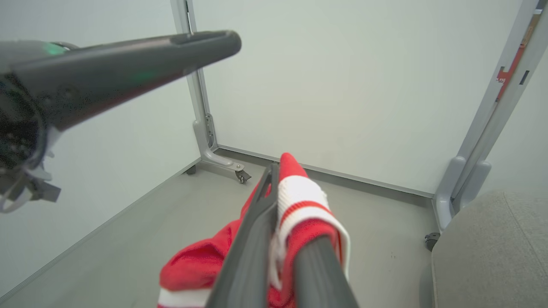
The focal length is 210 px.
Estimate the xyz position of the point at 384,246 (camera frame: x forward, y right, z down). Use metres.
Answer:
(0.631, 0.336, 0.282)

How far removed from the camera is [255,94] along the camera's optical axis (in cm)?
83.6

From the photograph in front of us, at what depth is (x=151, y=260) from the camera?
618 millimetres

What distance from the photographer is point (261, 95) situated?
826 mm

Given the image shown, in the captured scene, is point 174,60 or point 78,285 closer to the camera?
point 174,60

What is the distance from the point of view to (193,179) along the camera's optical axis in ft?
3.125

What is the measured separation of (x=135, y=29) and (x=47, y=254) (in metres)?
0.645

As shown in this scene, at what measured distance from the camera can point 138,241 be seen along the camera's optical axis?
0.678 meters

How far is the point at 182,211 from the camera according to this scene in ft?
2.580

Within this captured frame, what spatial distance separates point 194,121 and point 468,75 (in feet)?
2.982

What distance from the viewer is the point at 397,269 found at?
0.568 m

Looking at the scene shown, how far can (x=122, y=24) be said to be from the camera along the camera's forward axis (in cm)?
54.7

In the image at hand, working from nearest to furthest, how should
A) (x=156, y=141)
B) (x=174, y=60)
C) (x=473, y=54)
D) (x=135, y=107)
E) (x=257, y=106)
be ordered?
1. (x=174, y=60)
2. (x=473, y=54)
3. (x=135, y=107)
4. (x=156, y=141)
5. (x=257, y=106)

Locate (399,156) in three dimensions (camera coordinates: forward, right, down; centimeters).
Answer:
(71.1, 42.9, 0.8)

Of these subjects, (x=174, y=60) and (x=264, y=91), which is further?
(x=264, y=91)

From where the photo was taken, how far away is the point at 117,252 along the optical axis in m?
0.642

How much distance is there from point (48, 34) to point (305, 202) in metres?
0.667

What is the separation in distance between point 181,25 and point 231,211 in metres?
0.682

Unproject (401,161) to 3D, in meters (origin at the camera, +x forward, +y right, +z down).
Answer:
(0.716, 0.440, 0.028)

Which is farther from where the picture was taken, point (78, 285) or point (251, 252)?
point (78, 285)

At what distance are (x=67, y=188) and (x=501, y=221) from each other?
916mm

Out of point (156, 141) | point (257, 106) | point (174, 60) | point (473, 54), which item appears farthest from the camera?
point (257, 106)
